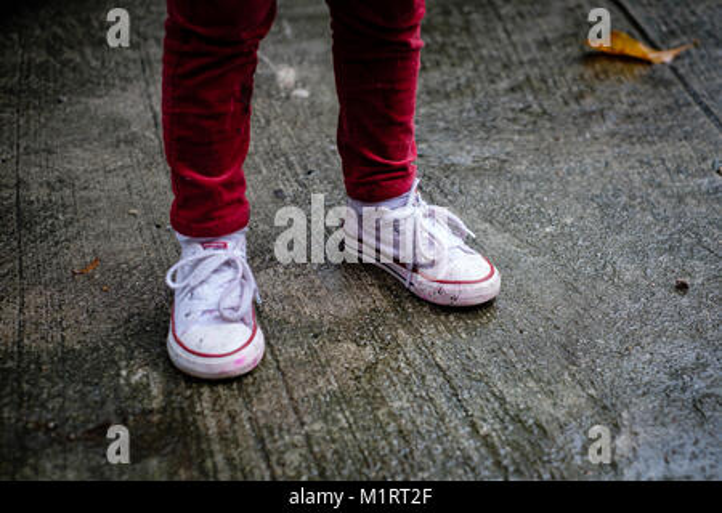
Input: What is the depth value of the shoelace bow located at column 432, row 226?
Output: 85.4 cm
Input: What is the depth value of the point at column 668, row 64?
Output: 117.6 cm
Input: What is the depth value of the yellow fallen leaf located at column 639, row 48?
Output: 118.3 cm
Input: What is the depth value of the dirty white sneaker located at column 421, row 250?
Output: 84.0 cm
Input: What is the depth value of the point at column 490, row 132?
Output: 107.7 cm
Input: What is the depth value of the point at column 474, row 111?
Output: 110.8 cm
